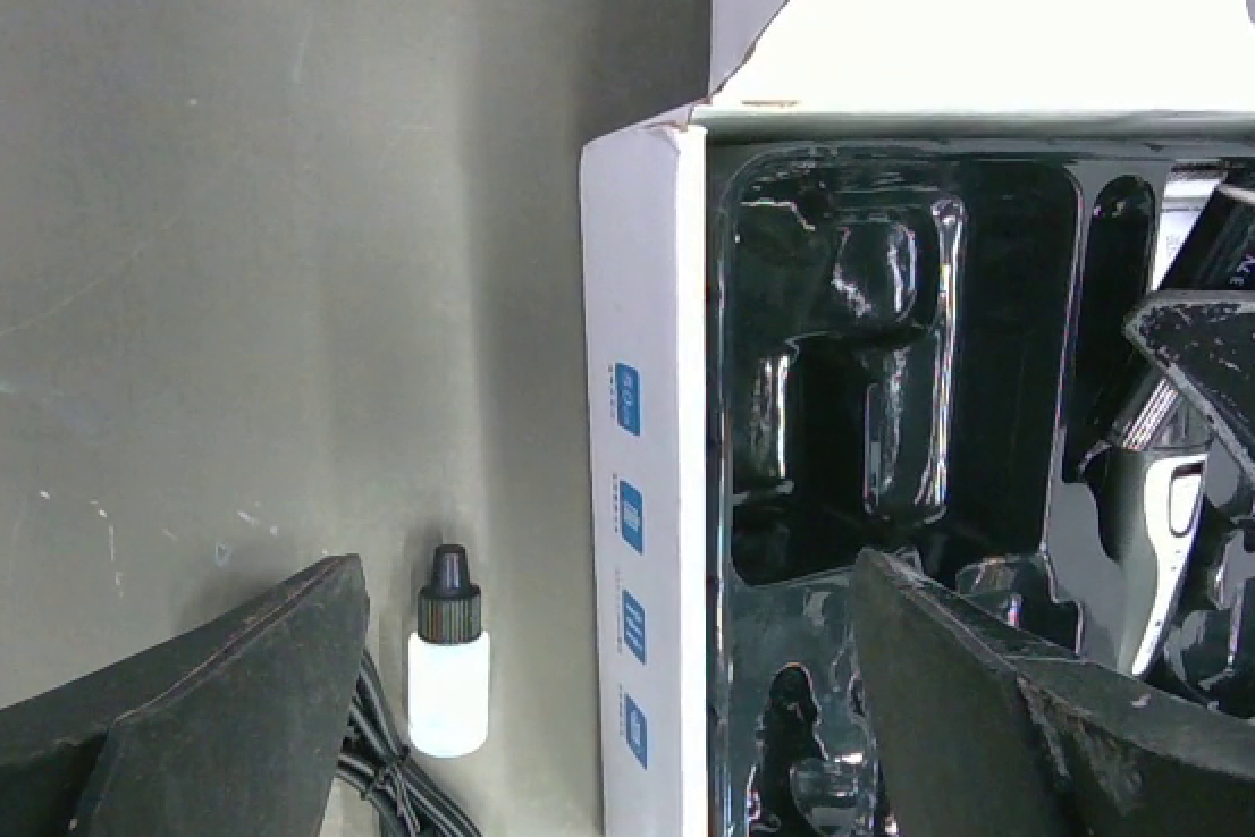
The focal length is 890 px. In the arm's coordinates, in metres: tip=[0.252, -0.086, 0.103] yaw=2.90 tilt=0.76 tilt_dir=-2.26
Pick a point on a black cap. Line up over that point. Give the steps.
Black cap: pixel (448, 604)
Going straight down, the gripper lands at: (477, 475)
Error right in the picture ≈ -0.011 m
Error up in the picture ≈ -0.029 m
Picture right, in the arm's axes = (cos(yaw), sin(yaw)) = (cos(2.90), sin(2.90)) = (-0.971, 0.239)
Picture up, in the arm's axes = (-sin(yaw), cos(yaw)) = (-0.239, -0.971)
Move = error right × picture right + error up × picture up = -0.011 × (-0.971, 0.239) + (-0.029) × (-0.239, -0.971) = (0.018, 0.026) m
New position = tip + move = (0.252, -0.086) + (0.018, 0.026) = (0.270, -0.060) m
Length of the move = √(0.018² + 0.026²) = 0.032 m
Lined up already (within 0.02 m)? 0.032 ≥ 0.02, so no
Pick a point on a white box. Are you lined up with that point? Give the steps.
White box: pixel (856, 26)
Going straight down, the gripper lands at: (477, 475)
Error right in the picture ≈ 0.061 m
Error up in the picture ≈ 0.098 m
Picture right, in the arm's axes = (cos(yaw), sin(yaw)) = (cos(2.90), sin(2.90)) = (-0.971, 0.239)
Picture up, in the arm's axes = (-sin(yaw), cos(yaw)) = (-0.239, -0.971)
Move = error right × picture right + error up × picture up = 0.061 × (-0.971, 0.239) + 0.098 × (-0.239, -0.971) = (-0.083, -0.081) m
New position = tip + move = (0.252, -0.086) + (-0.083, -0.081) = (0.169, -0.167) m
Length of the move = √((-0.083)² + (-0.081)²) = 0.116 m
Lined up (within 0.02 m)? 0.116 ≥ 0.02, so no
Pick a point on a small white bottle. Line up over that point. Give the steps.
Small white bottle: pixel (448, 649)
Going straight down, the gripper lands at: (477, 475)
Error right in the picture ≈ -0.012 m
Error up in the picture ≈ -0.041 m
Picture right, in the arm's axes = (cos(yaw), sin(yaw)) = (cos(2.90), sin(2.90)) = (-0.971, 0.239)
Picture up, in the arm's axes = (-sin(yaw), cos(yaw)) = (-0.239, -0.971)
Move = error right × picture right + error up × picture up = -0.012 × (-0.971, 0.239) + (-0.041) × (-0.239, -0.971) = (0.021, 0.037) m
New position = tip + move = (0.252, -0.086) + (0.021, 0.037) = (0.273, -0.049) m
Length of the move = √(0.021² + 0.037²) = 0.043 m
Lined up already (within 0.02 m)? 0.043 ≥ 0.02, so no
